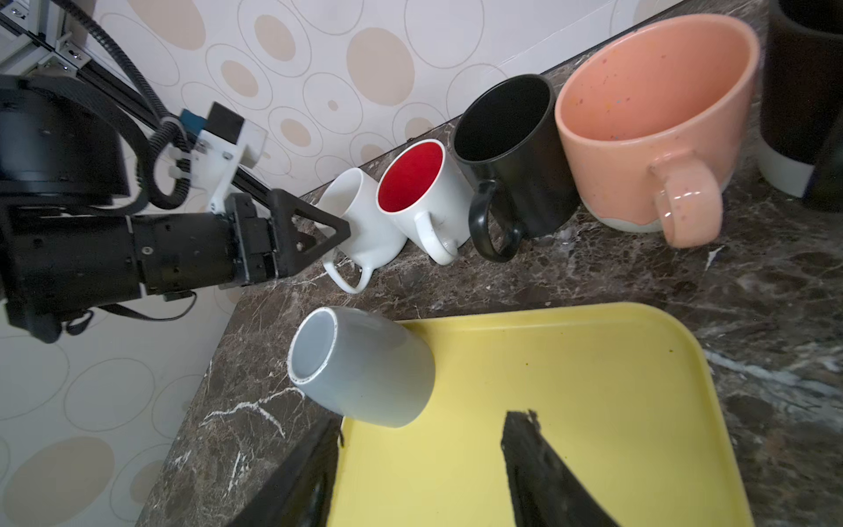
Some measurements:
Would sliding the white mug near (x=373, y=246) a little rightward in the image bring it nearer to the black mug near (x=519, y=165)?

yes

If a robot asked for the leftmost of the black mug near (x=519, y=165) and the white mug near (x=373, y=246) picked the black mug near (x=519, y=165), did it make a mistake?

yes

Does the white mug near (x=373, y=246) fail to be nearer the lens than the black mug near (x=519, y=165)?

yes

